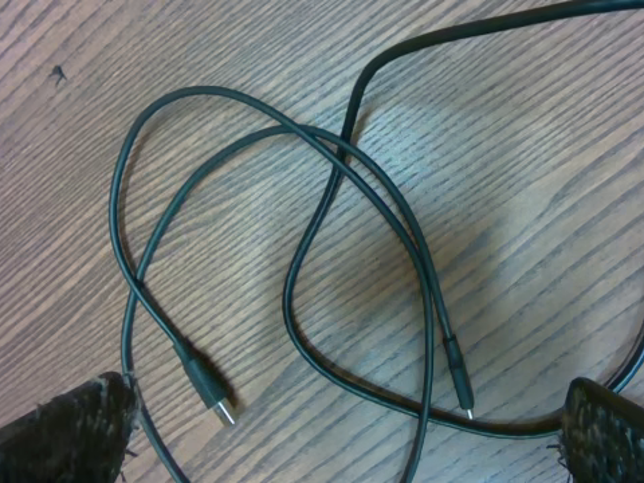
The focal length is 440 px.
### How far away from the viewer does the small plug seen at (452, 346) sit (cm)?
20.4 centimetres

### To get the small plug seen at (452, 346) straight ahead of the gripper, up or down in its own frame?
down

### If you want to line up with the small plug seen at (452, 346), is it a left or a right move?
right

